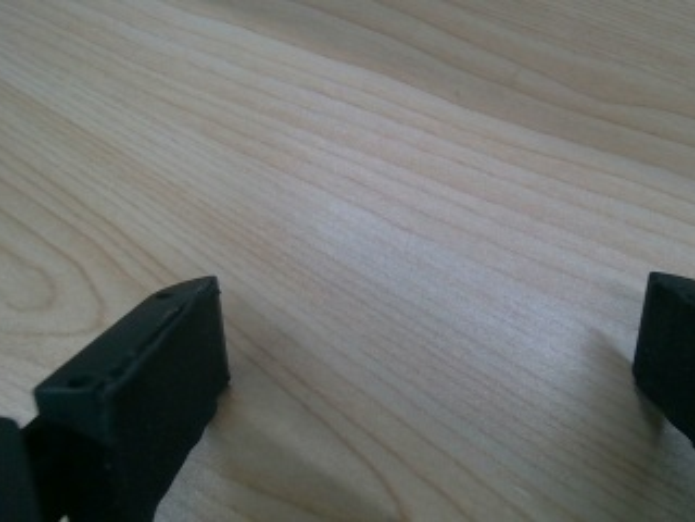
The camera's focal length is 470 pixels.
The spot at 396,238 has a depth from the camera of 4.5 inches.
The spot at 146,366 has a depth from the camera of 2.5 inches.
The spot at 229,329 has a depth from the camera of 4.2 inches.
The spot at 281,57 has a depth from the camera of 5.8 inches.
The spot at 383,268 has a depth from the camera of 4.4 inches.
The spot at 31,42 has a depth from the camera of 6.2 inches.
